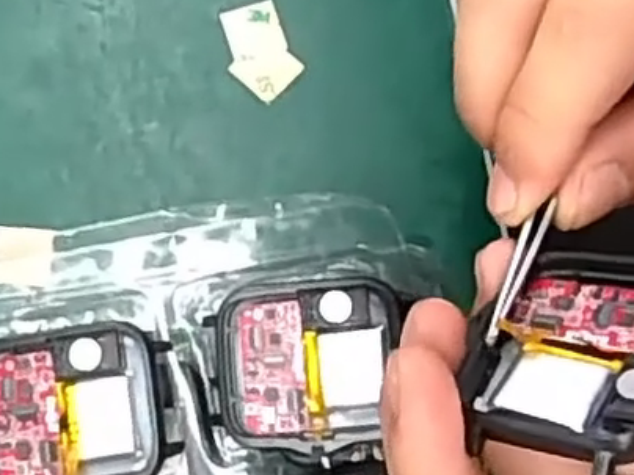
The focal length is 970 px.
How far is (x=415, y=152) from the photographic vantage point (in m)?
0.267

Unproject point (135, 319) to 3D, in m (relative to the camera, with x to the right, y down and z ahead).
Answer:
(-0.043, 0.020, 0.233)

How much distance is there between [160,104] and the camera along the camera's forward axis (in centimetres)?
26.6

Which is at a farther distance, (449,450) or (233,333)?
(233,333)

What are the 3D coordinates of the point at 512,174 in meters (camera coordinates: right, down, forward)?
(0.038, -0.012, 0.190)

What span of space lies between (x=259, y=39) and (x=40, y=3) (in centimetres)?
6.2

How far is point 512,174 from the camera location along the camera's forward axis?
0.190 metres

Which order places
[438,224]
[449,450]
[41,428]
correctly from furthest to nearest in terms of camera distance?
[438,224]
[41,428]
[449,450]

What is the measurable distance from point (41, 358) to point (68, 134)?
6.9cm

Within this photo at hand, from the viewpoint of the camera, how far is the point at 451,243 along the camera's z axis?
0.261m

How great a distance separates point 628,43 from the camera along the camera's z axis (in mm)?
174

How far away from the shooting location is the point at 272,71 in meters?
0.270

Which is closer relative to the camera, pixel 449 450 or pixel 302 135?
pixel 449 450

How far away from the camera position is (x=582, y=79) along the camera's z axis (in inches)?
6.97

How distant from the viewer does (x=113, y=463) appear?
8.65 inches

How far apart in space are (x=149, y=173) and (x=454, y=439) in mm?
129

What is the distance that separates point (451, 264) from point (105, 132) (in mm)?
100

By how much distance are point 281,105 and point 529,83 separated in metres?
0.100

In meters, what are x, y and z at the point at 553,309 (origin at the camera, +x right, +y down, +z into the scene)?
(0.045, 0.014, 0.185)

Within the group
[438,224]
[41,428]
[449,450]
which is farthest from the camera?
[438,224]

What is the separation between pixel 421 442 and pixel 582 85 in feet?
0.231

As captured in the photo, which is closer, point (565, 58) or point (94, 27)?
point (565, 58)

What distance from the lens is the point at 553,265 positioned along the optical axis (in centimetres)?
19.3
